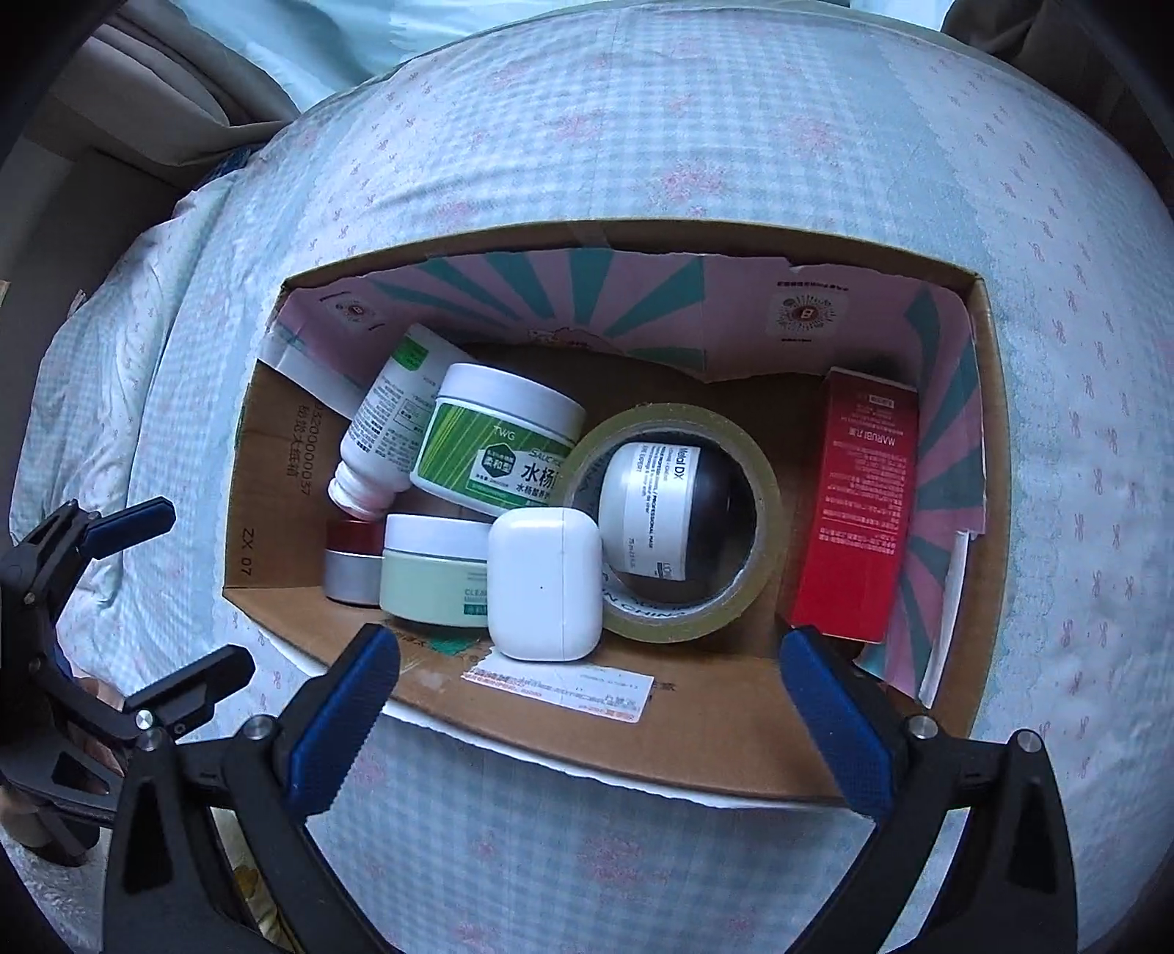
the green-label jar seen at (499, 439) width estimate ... 2.3 in
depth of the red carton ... 5.9 in
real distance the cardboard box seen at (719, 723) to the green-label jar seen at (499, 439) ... 5.1 in
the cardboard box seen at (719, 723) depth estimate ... 5.1 in
